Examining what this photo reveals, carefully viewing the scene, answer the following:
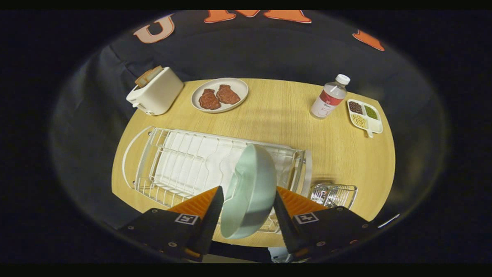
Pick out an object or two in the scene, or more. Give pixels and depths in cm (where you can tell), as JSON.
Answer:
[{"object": "white toaster", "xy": [155, 93], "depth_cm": 37.4}, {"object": "white wire dish rack", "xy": [181, 161]}, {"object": "round wooden table", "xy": [289, 123], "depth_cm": 37.6}, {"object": "water bottle", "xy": [329, 98]}, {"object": "small wire basket", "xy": [333, 195]}, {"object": "pale green plate", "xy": [252, 190]}]

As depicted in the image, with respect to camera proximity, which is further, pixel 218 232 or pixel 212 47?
pixel 212 47

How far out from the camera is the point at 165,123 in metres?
0.440

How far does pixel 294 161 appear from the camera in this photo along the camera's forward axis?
318 millimetres

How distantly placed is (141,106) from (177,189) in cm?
35.9

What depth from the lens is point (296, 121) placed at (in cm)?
37.6

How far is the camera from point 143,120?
47.1cm

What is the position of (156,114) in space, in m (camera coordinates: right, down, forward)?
(-0.359, -0.114, 0.448)

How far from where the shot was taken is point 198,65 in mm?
514

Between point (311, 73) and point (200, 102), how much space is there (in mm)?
461

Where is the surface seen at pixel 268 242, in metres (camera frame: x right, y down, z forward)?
(0.060, 0.309, 0.245)

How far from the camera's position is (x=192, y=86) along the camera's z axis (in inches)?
19.82

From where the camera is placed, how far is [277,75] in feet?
1.621

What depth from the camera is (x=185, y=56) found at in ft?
1.558

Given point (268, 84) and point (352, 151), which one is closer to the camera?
point (352, 151)

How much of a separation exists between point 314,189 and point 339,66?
1.759ft

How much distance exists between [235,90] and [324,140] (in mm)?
343
